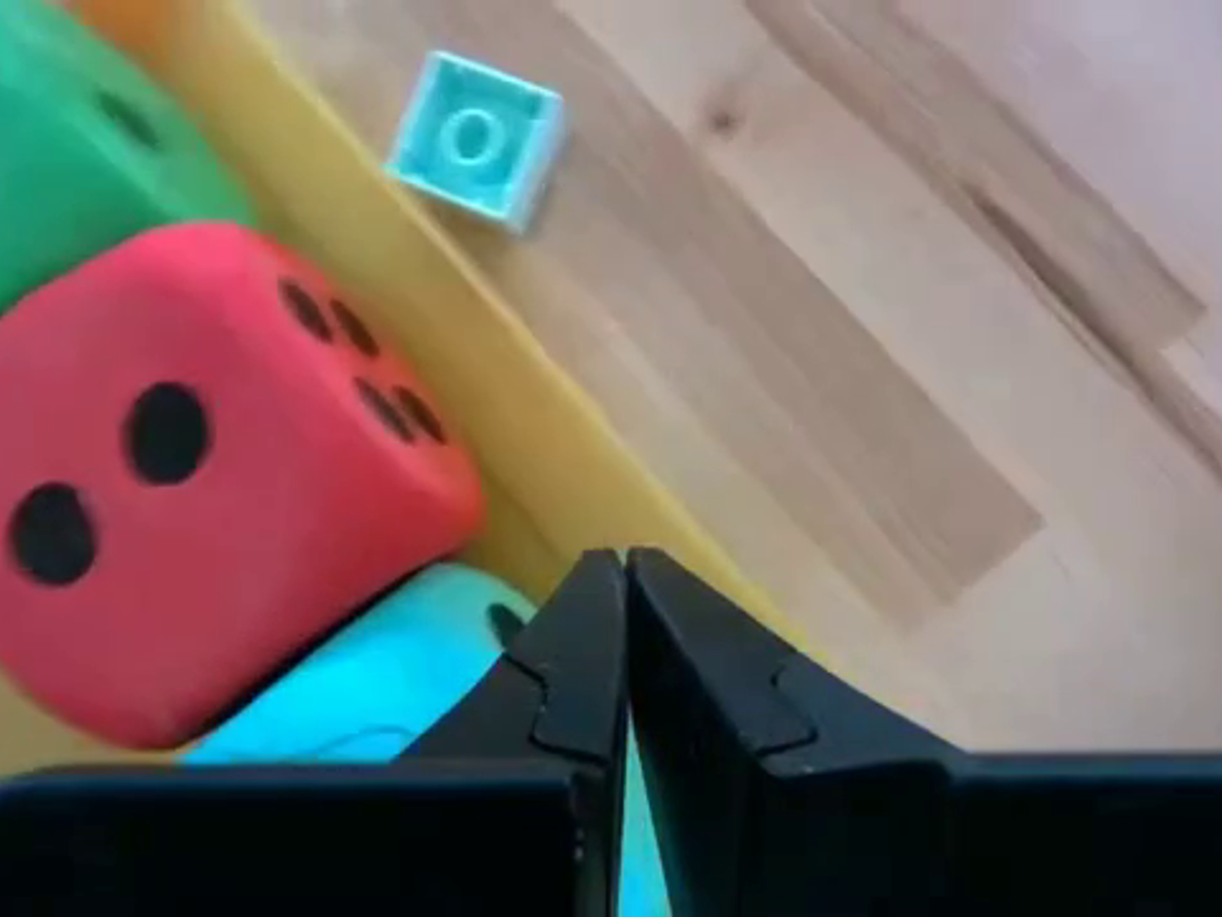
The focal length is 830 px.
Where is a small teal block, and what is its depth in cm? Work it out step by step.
Position in the image: (479, 131)
Edges: (409, 112), (548, 167)
Size in the image = √((548 - 409)² + (167 - 112)²) = 149 px
True size ≈ 3.5 cm
Distance = focal length · true size / size in the image = 830 · 3.5 / 149 = 19.5 cm
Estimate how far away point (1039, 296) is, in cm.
19.4
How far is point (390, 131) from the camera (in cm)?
22.0
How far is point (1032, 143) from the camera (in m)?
0.193
